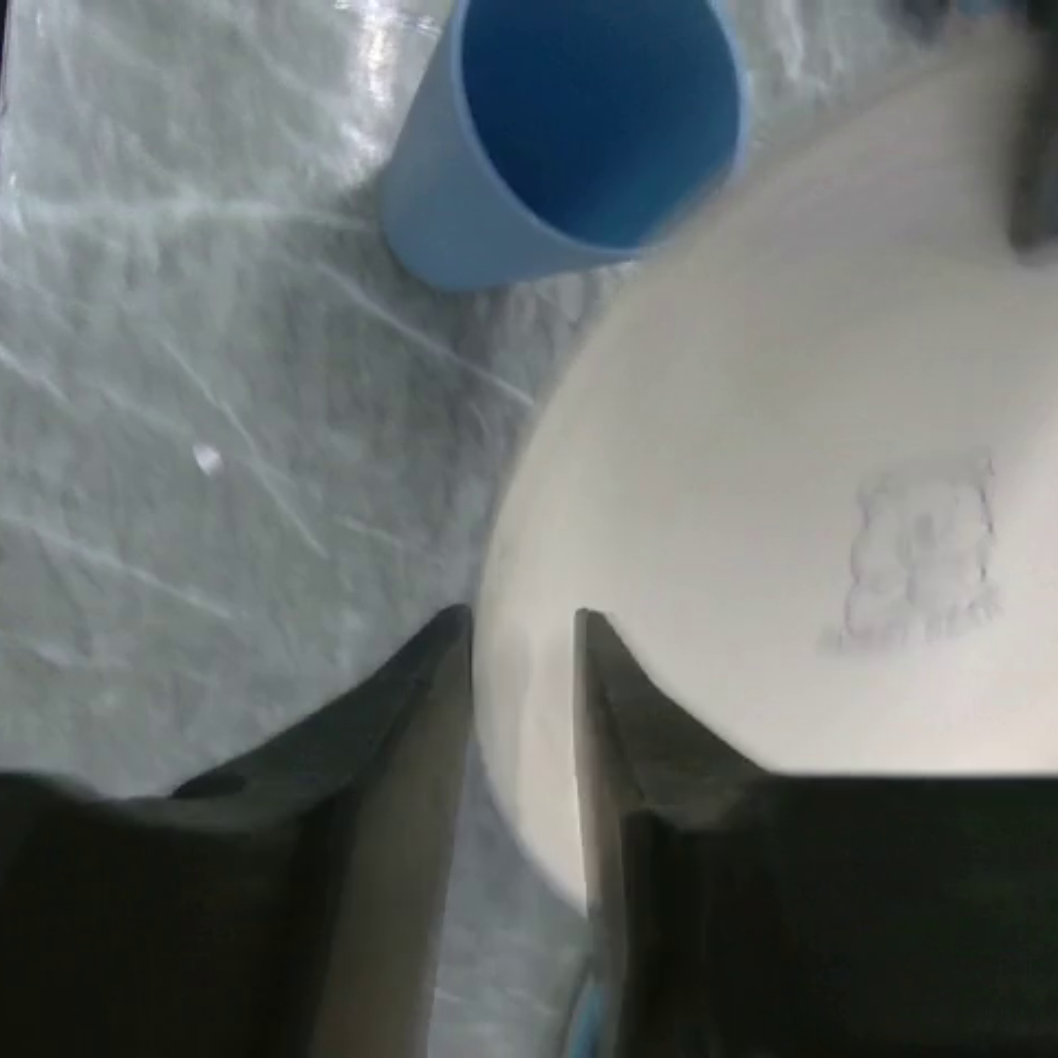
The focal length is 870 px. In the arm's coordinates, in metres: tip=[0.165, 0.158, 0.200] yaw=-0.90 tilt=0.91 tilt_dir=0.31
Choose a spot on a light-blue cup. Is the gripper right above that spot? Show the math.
Light-blue cup: pixel (569, 122)
Going straight down, the gripper lands at: (325, 549)
Error right in the image: about 0.072 m
Error up in the image: about 0.147 m
Image right, in the arm's axes = (cos(yaw), sin(yaw)) = (cos(-0.90), sin(-0.90)) = (0.622, -0.783)
Image up, in the arm's axes = (-sin(yaw), cos(yaw)) = (0.783, 0.622)
Move = error right * image right + error up * image up = 0.072 * (0.622, -0.783) + 0.147 * (0.783, 0.622) = (0.160, 0.035) m
Goal = tip + move = (0.165, 0.158) + (0.160, 0.035) = (0.325, 0.193) m
Length of the move = sqrt(0.160^2 + 0.035^2) = 0.164 m
Lined up (within 0.02 m)? 0.164 >= 0.02, so no
